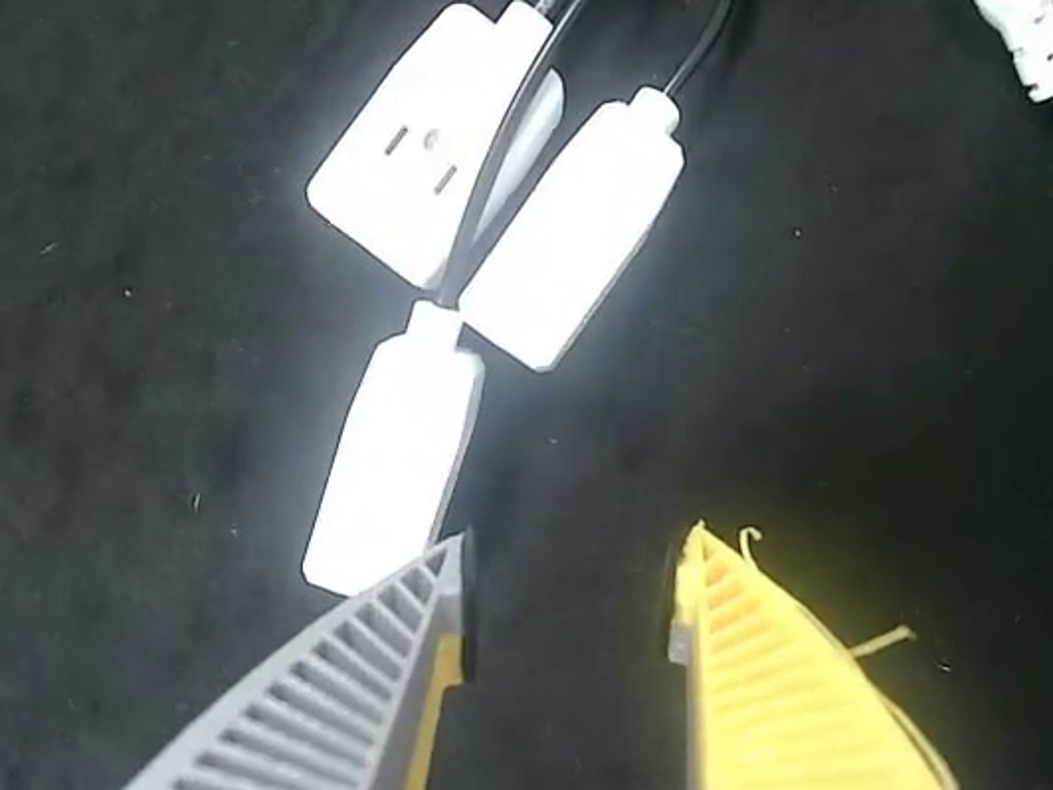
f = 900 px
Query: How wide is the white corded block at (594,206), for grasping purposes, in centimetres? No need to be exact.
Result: 2 centimetres
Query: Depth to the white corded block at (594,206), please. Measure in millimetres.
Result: 156 millimetres
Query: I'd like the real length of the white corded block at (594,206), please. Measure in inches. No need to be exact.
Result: 2 inches
